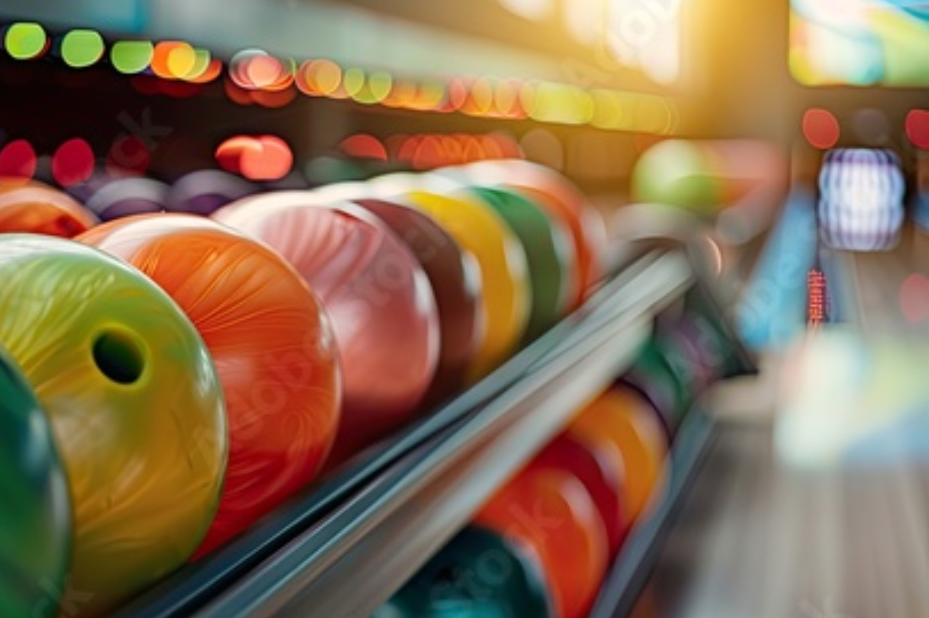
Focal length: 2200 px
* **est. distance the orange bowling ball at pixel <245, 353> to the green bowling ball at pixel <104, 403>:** 0.22 meters
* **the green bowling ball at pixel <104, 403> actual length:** 0.20 meters
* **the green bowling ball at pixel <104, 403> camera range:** 1.15 meters
